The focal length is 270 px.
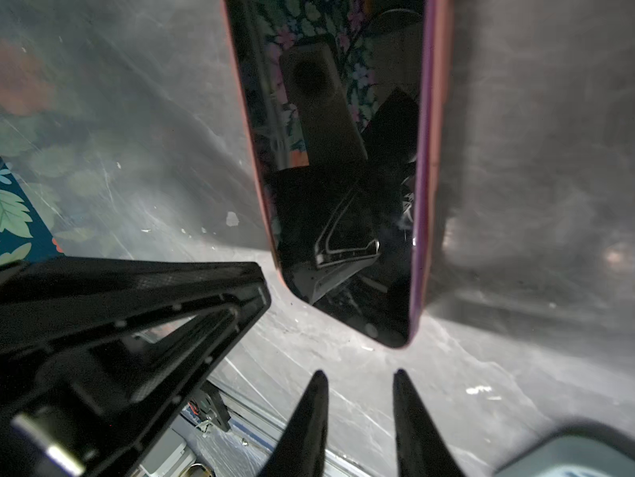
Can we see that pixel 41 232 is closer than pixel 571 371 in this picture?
No

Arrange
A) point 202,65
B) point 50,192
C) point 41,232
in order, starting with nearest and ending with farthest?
1. point 202,65
2. point 50,192
3. point 41,232

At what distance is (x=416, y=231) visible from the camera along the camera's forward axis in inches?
3.11

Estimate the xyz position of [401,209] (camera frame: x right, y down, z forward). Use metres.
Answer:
(0.028, -0.009, 0.084)

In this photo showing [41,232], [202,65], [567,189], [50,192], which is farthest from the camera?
[41,232]

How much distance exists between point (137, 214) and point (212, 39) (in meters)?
0.178

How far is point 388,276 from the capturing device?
0.314 ft

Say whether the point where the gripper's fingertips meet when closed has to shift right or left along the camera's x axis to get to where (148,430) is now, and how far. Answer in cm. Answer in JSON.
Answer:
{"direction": "left", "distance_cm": 7.1}

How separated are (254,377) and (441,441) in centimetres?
22.3

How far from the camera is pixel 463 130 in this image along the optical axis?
7.1 cm

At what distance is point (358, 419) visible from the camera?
0.178 metres

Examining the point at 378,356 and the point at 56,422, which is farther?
the point at 378,356

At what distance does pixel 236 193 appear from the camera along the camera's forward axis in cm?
15.0

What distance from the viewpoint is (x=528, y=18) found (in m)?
0.053

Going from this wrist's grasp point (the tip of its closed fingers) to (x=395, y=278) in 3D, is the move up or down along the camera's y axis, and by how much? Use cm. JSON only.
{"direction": "up", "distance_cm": 3.5}

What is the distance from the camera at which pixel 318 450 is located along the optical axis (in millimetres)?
69

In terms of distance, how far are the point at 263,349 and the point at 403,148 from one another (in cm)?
18.7

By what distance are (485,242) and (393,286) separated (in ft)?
0.113

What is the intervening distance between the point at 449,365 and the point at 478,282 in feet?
0.146

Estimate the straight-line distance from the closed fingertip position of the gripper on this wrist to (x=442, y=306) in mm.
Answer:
44

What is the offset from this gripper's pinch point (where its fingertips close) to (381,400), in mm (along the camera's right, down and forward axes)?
(25, 40, 58)

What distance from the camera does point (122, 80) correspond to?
16.8 centimetres

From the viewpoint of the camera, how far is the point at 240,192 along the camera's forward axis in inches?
5.78

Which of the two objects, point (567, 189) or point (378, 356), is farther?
point (378, 356)

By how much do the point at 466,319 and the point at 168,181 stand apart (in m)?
0.189

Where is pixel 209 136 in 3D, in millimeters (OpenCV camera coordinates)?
(-53, -48, 143)

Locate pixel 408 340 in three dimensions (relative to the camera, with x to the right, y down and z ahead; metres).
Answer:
(0.036, 0.036, 0.098)
